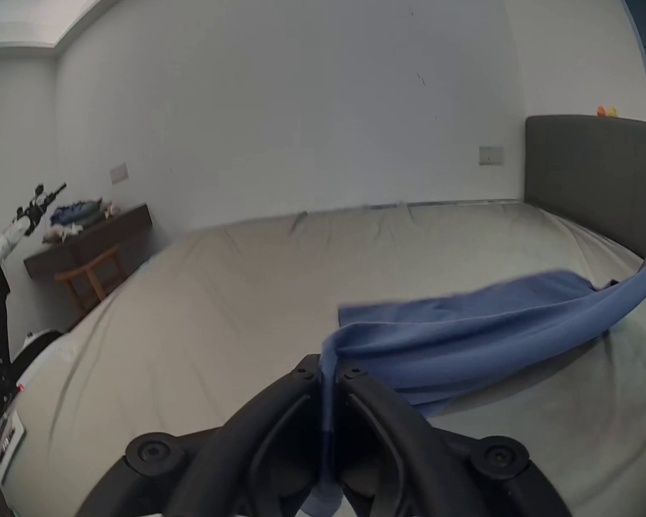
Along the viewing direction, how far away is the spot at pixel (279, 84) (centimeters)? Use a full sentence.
From the lens, the spot at pixel (279, 84) is about 91.9 cm away.
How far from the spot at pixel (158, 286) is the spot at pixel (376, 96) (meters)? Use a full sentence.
Taking depth into account, the spot at pixel (376, 96) and the spot at pixel (158, 286) are 1.174 m apart.
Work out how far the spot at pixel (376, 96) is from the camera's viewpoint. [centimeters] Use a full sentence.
The estimated depth of the spot at pixel (376, 96) from the camera is 93.3 cm.
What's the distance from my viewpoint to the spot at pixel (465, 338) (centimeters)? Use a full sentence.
Looking through the camera, the spot at pixel (465, 338) is about 16.6 cm away.
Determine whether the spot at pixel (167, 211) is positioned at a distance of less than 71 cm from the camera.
No.
